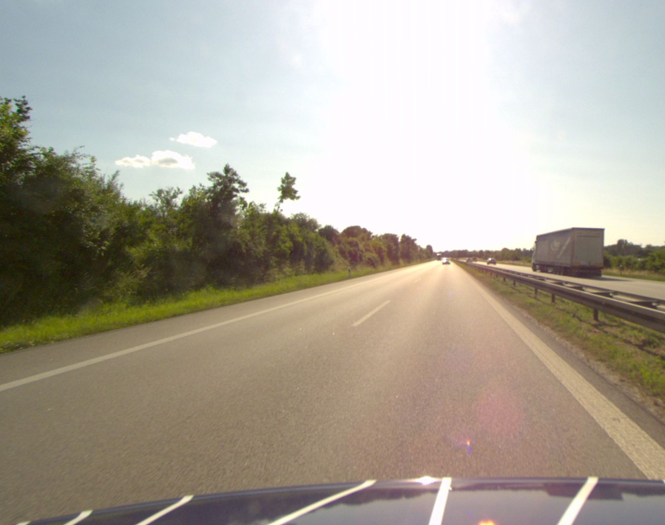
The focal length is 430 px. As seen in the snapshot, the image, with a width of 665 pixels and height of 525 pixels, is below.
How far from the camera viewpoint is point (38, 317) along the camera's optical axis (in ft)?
51.2

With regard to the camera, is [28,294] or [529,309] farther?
[28,294]

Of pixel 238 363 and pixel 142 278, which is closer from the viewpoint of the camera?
pixel 238 363

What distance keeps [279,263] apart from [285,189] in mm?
6196

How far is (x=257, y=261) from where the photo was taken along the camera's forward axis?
30418mm

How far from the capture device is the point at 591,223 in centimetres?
2806

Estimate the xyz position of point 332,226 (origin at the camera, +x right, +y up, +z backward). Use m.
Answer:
(0.81, 4.87, -60.98)

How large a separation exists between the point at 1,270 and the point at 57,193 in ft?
8.52

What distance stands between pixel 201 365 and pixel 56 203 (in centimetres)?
929

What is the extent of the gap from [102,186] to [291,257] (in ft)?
62.7

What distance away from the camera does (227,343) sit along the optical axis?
10023 mm

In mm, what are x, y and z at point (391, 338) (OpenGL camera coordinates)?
(1305, -1594, -9094)

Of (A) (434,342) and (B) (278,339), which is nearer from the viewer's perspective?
(A) (434,342)

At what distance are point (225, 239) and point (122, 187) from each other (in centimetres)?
781

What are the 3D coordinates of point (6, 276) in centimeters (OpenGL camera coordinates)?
(-878, -40, -1520)

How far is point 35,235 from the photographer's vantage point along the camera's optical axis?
51.8 ft

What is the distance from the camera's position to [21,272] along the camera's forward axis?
50.7 feet

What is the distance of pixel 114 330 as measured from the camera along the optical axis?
1337cm

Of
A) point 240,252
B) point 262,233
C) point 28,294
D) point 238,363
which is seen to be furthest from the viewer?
point 262,233

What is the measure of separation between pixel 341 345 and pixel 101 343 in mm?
5718

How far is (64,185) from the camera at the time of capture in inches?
581

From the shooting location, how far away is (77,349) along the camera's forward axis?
1067cm

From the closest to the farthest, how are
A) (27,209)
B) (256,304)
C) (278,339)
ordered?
(278,339)
(27,209)
(256,304)
